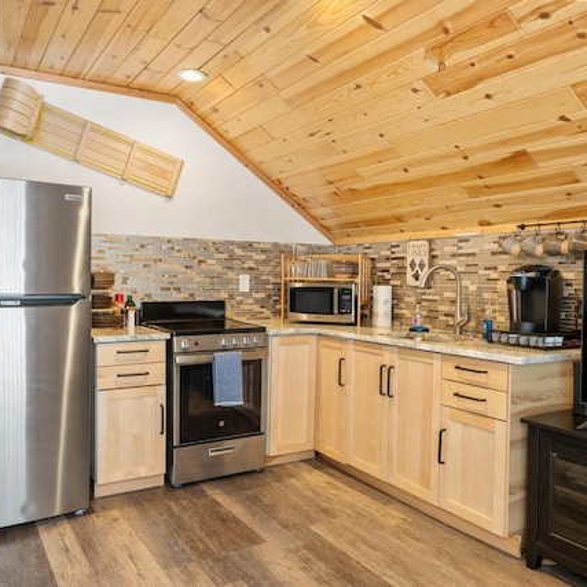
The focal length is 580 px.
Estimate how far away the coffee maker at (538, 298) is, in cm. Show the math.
Edge pixels: (535, 264), (535, 333)
True size ≈ 35.3 cm
Size in the image = 333 - 264 = 69 px
Distance = focal length × true size / size in the image = 580 × 35.3 / 69 = 296.7 cm
